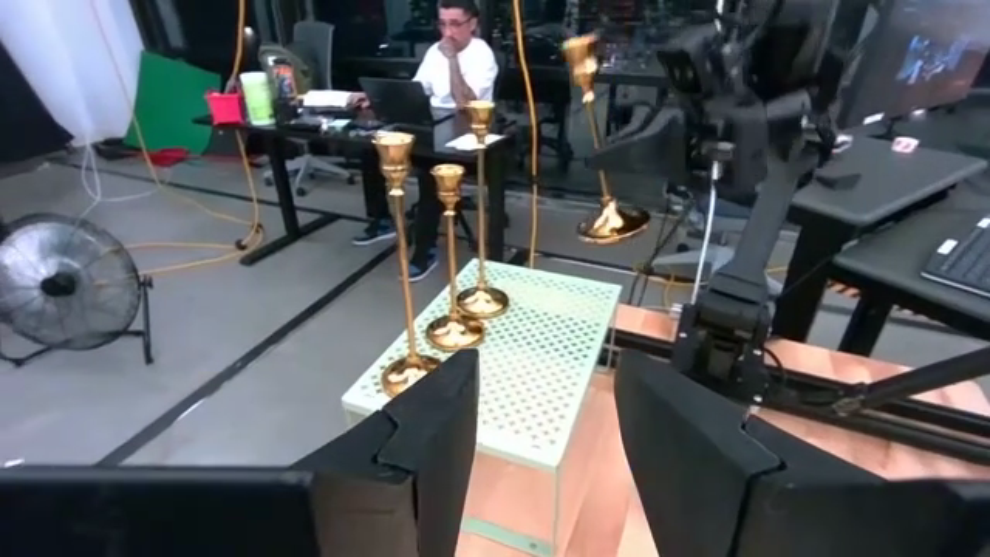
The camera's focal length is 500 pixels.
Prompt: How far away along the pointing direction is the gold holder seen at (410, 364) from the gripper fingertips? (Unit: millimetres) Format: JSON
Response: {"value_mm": 346}

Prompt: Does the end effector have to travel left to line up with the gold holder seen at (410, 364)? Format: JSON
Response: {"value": true}

